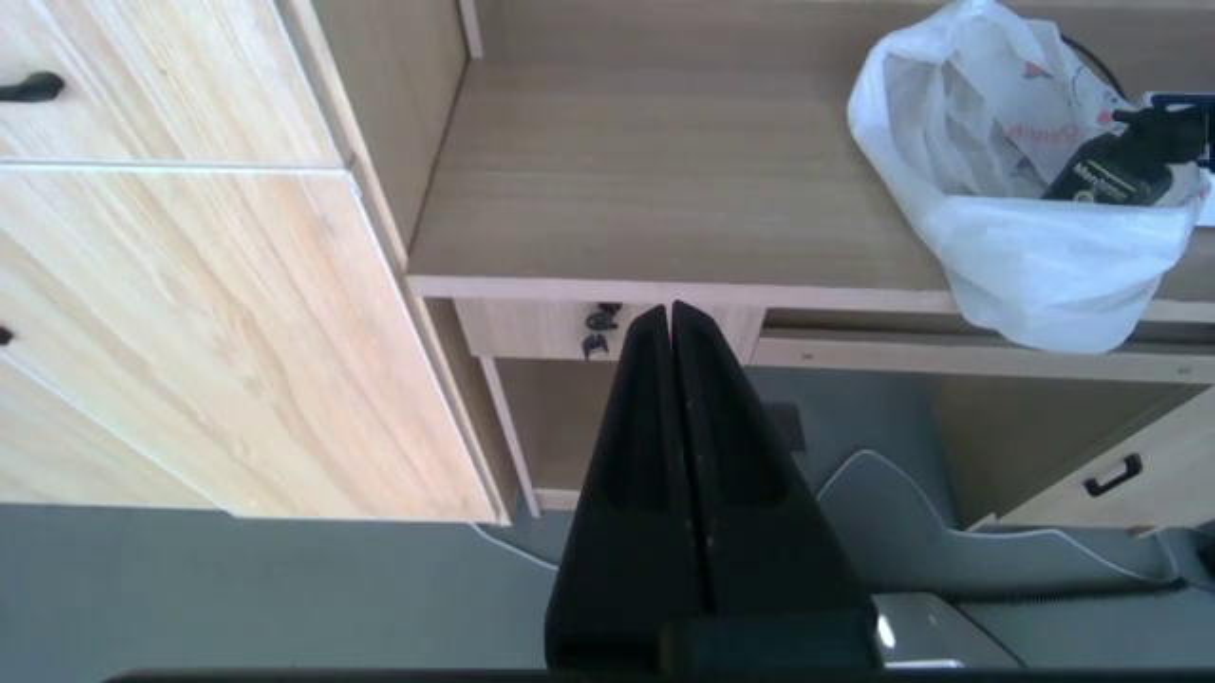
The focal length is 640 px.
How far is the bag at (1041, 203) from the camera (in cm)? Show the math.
Physical size ~ 32.2 cm
Opposite edges: (880, 42), (1144, 306)
Size in pixels = sqrt((1144 - 880)**2 + (306 - 42)**2) = 373 px
Distance = focal length * physical size / size in pixels = 640 * 32.2 / 373 = 55.2 cm
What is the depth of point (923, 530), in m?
1.086
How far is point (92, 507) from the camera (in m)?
1.107
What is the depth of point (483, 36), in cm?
67.7
